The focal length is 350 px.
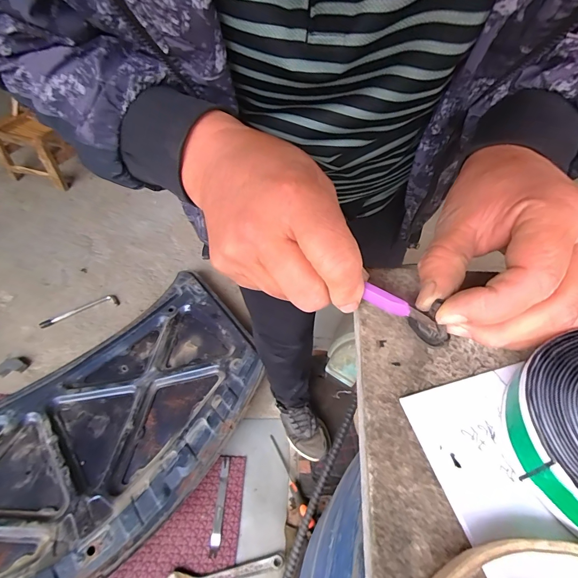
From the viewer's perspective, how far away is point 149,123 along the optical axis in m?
0.24

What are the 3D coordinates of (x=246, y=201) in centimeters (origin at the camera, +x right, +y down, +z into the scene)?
(-2.3, -4.7, 18.8)

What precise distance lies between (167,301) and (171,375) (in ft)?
1.17

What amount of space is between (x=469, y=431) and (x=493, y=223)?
0.11m

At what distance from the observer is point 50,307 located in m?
1.46

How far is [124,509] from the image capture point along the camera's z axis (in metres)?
0.89

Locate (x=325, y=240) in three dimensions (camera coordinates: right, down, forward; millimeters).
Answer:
(18, -24, 173)

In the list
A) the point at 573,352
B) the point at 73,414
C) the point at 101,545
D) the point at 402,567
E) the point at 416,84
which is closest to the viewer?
the point at 402,567

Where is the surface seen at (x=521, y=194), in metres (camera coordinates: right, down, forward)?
(0.121, -0.049, 0.181)

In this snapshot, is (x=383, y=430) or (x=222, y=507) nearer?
(x=383, y=430)

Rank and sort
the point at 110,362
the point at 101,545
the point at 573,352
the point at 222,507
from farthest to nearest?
the point at 110,362, the point at 222,507, the point at 101,545, the point at 573,352

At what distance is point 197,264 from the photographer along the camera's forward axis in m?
1.72

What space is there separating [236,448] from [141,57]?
3.411 ft

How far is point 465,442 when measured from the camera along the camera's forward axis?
0.540ft

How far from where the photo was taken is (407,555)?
139 millimetres

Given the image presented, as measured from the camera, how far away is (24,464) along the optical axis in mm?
1008

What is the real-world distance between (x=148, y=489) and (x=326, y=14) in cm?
107.1

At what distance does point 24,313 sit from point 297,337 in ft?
4.28

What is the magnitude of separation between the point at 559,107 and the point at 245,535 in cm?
106.5

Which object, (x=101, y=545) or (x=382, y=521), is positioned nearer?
(x=382, y=521)

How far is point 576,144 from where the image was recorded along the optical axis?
250 mm

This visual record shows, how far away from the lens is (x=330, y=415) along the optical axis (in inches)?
44.83

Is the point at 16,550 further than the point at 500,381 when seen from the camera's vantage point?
Yes
